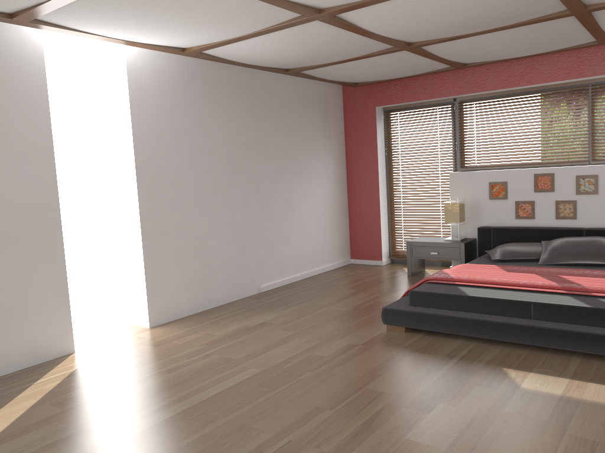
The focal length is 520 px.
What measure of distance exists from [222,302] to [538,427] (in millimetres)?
3450

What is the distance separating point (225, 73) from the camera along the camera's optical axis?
17.6 feet

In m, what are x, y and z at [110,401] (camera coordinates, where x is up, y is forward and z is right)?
(-1.05, 3.13, -1.14)

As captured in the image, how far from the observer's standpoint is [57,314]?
3978 mm

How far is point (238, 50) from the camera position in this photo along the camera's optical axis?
443 cm

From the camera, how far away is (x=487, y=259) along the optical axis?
5.35 metres

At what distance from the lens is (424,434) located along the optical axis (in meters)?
2.53

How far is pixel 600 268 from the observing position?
15.1ft

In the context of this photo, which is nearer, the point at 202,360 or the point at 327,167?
the point at 202,360

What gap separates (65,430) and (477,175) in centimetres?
492

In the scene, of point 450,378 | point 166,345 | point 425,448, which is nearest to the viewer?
point 425,448

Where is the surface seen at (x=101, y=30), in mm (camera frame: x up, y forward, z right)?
(1360, 3628, -1393)

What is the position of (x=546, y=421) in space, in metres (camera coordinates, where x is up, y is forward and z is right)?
(-0.96, 2.59, 1.21)

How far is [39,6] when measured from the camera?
311 cm

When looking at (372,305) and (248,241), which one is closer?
(372,305)

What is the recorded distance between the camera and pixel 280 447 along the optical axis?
2.48m

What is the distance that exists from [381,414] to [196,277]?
278cm

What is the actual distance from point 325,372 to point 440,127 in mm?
4153

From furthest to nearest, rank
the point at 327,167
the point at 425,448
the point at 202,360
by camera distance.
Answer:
1. the point at 327,167
2. the point at 202,360
3. the point at 425,448

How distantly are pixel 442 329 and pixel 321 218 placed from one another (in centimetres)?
310

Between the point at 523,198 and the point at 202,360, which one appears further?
the point at 523,198

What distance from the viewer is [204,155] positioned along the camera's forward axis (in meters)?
5.14

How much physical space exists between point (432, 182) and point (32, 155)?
461cm
